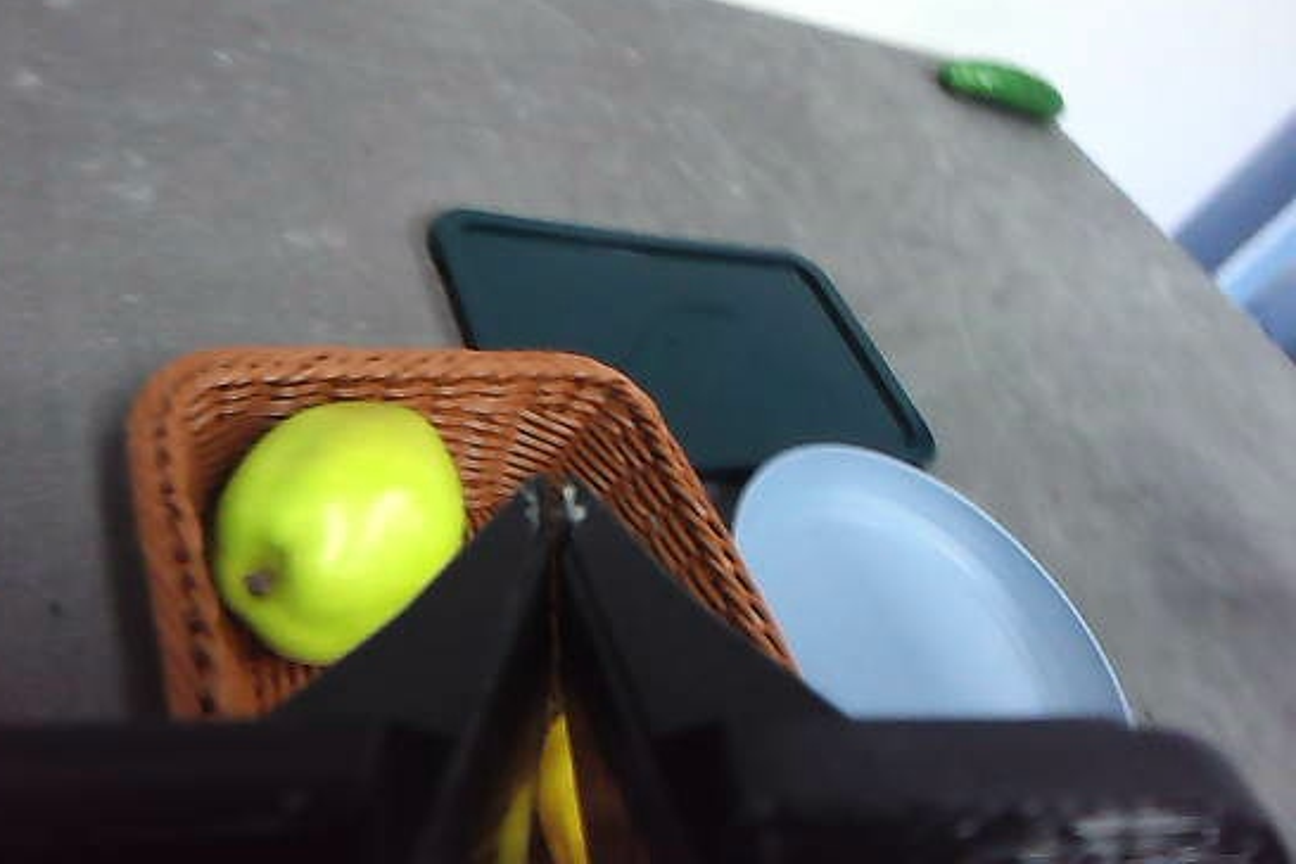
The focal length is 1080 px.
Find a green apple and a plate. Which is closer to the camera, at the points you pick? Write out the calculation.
Green apple: at (338, 521), depth ≈ 29.8 cm
Plate: at (912, 608), depth ≈ 50.0 cm
Comparison: 29.8 < 50.0
Answer: green apple
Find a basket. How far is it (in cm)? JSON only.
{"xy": [518, 418], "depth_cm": 41.2}
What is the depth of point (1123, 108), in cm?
128.9
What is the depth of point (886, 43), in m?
1.082
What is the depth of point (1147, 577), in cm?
60.8
